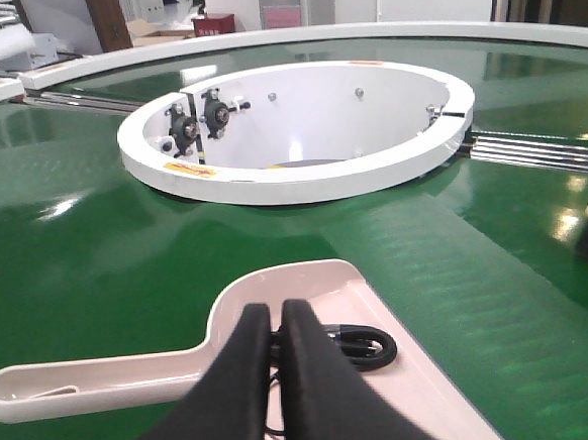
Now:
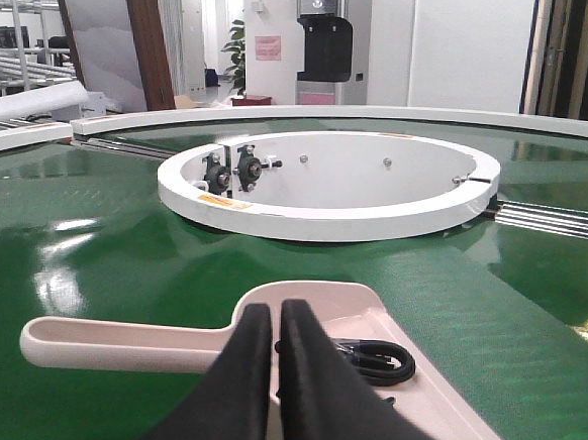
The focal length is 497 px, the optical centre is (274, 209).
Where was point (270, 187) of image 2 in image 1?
[240, 130]
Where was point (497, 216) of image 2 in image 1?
[472, 151]
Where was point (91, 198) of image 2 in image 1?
[52, 170]
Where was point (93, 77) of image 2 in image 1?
[37, 16]
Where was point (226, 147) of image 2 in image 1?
[189, 95]
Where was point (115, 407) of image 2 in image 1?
[101, 424]
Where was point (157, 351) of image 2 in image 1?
[130, 389]
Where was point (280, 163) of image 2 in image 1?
[248, 105]
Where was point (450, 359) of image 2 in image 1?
[430, 331]
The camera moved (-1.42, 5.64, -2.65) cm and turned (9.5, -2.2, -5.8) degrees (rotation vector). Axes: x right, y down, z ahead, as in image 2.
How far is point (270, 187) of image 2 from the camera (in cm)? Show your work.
In image 1: (240, 130)
Lens distortion: small
Without the rotation = (240, 130) rotated by (-9.5, 2.2, 5.8) degrees = (263, 211)
Parallax in y = 211 − 187 = 24 px
Pixels from centre = 211 − 209 = 2 px
Depth = (focal length × move down − pixels from centre × move ahead) / parallax = (497 × 5.64 − 2 × (-2.65)) / 24 = (2803.08 − (-5.3)) / 24 = 2808.38 / 24 = 117.0 cm
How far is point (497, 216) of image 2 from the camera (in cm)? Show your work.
In image 1: (472, 151)
Lens distortion: small
Without the rotation = (472, 151) rotated by (-9.5, 2.2, 5.8) degrees = (495, 255)
Parallax in y = 255 − 216 = 39 px
Pixels from centre = 255 − 209 = 46 px
Depth = (focal length × move down − pixels from centre × move ahead) / parallax = (497 × 5.64 − 46 × (-2.65)) / 39 = (2803.08 − (-121.9)) / 39 = 2924.98 / 39 = 75.0 cm
